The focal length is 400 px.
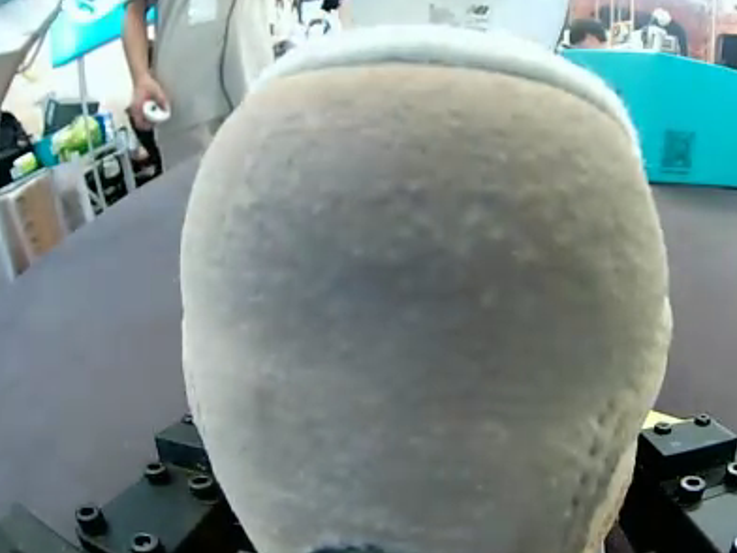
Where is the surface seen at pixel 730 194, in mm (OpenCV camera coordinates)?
(381, -85, 285)

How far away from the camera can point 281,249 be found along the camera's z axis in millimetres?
48

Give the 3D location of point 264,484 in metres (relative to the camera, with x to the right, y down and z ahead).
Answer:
(-0.016, 0.030, 0.051)

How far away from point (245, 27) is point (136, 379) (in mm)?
948

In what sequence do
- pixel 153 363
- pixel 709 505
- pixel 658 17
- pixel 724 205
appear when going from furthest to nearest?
pixel 658 17
pixel 724 205
pixel 153 363
pixel 709 505

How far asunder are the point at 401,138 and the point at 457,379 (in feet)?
0.095

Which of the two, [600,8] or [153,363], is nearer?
[153,363]

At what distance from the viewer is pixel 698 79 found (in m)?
0.254

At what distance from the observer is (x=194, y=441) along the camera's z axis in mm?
78

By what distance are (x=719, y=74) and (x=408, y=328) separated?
44.7cm

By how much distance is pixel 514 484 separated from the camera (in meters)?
0.043

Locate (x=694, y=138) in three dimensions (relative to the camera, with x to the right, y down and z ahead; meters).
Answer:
(0.329, -0.143, 0.286)

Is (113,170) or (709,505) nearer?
(709,505)

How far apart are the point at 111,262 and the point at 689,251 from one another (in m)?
0.454

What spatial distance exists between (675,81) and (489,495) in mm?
415

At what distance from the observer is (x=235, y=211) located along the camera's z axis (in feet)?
0.166

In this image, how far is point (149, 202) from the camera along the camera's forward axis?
0.430 metres

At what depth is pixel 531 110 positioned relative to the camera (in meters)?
0.042

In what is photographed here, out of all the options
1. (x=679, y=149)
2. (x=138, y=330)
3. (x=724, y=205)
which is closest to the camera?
(x=138, y=330)

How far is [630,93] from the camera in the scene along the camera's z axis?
0.329 meters

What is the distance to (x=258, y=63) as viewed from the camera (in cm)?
88.7

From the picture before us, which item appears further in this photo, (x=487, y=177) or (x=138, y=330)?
(x=138, y=330)

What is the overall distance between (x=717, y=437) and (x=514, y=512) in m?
0.053
